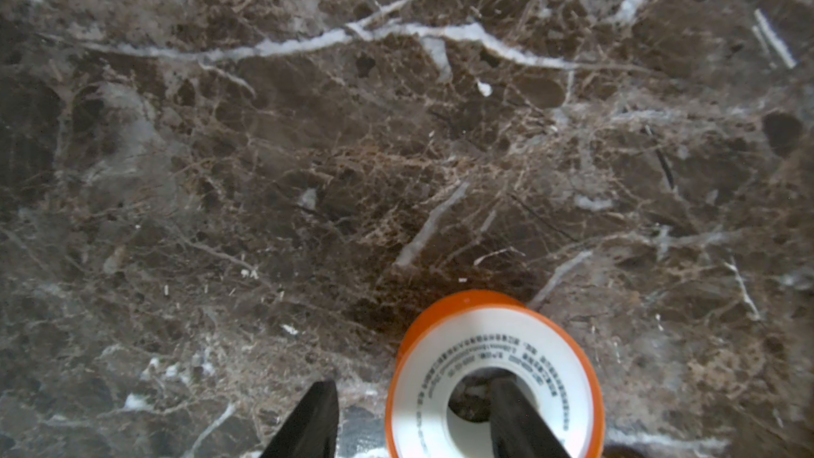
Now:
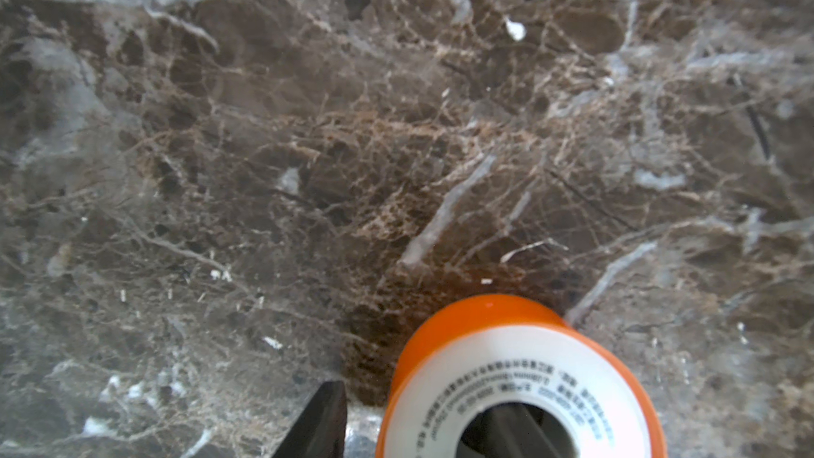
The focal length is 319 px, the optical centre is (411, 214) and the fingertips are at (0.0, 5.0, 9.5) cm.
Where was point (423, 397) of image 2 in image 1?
[422, 364]
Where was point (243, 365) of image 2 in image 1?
[264, 348]
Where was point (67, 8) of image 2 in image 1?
[135, 60]
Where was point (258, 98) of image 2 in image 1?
[286, 134]
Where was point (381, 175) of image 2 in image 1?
[380, 195]
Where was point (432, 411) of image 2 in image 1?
[429, 375]
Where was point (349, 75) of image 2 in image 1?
[358, 118]
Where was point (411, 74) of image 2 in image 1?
[405, 119]
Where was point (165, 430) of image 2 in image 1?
[195, 404]
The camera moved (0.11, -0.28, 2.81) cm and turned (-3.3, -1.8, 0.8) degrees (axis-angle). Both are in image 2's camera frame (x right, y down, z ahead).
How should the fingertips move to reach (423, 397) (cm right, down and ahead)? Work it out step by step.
Match in image 1: (422, 364)
Lens distortion: small
Corrected for the turn = (422, 364) rotated by (3.3, 1.8, -0.8) degrees = (434, 342)
Shift in y = 342 - 397 = -55 px
Pixels from centre = 342 - 214 = 128 px
Depth = (focal length * move down - pixels from centre * move ahead) / shift = (319 * (-0.28) - 128 * 2.81) / (-55) = (-89.32 - 359.68) / (-55) = -449 / (-55) = 8.2 cm
Right of the camera ~ 0.3 cm
Down from the camera ~ 4.4 cm
From the fingertips = (right, down, depth) - fingertips = (0.3, 4.4, 8.2) - (0.0, 5.0, 9.5) = (0.3, -0.6, -1.3) cm
Between the fingers? maybe
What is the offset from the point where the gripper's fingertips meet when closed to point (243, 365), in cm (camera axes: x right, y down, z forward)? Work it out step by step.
Match in image 1: (264, 348)
Lens distortion: small
Corrected for the turn = (264, 348) rotated by (3.3, 1.8, -0.8) degrees = (281, 327)
Shift in x = 281 - 243 = 38 px
Pixels from centre = 281 - 411 = -130 px
Depth = (focal length * move right - pixels from centre * move ahead) / shift = (319 * 0.11 - (-130) * 2.81) / 38 = (35.09 - (-365.3)) / 38 = 400.39 / 38 = 10.5 cm
Right of the camera ~ -5.6 cm
Down from the camera ~ 4.7 cm
From the fingertips = (right, down, depth) - fingertips = (-5.6, 4.7, 10.5) - (0.0, 5.0, 9.5) = (-5.6, -0.3, 1.0) cm
Between the fingers? no
